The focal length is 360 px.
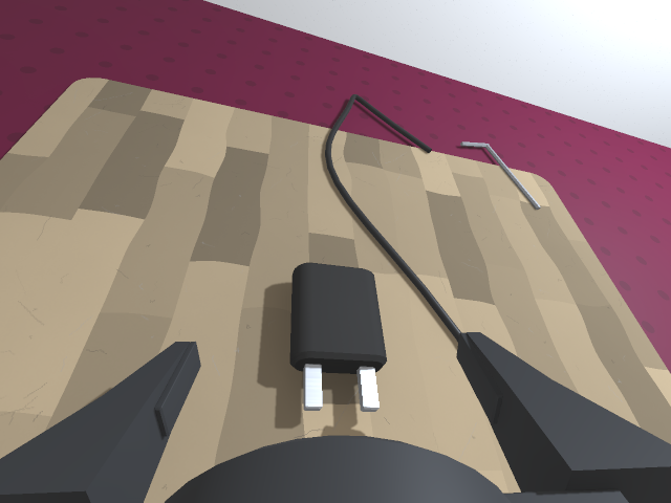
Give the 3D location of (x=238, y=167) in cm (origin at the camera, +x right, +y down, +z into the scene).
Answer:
(-5.8, -5.1, 21.7)

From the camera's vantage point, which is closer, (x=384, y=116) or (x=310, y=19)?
(x=384, y=116)

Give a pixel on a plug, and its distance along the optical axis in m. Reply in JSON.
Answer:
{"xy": [336, 330], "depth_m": 0.143}

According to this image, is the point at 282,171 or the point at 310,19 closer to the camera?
the point at 282,171

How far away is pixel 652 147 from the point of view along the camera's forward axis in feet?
1.426

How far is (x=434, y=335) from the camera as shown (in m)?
0.176

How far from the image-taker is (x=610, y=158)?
0.379 metres

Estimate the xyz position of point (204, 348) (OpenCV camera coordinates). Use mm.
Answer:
(-52, 39, 143)

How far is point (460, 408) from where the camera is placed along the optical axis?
155mm

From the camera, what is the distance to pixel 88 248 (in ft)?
0.517

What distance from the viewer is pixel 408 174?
258mm

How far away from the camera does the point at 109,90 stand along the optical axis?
0.231 meters

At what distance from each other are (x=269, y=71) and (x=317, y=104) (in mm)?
55

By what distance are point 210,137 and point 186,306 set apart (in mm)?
122

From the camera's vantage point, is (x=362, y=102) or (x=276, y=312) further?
(x=362, y=102)

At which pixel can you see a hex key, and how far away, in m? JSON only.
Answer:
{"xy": [505, 170], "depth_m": 0.296}

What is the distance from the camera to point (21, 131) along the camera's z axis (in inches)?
7.61

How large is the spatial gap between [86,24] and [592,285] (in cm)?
41.4

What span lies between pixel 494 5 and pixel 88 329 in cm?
59.0
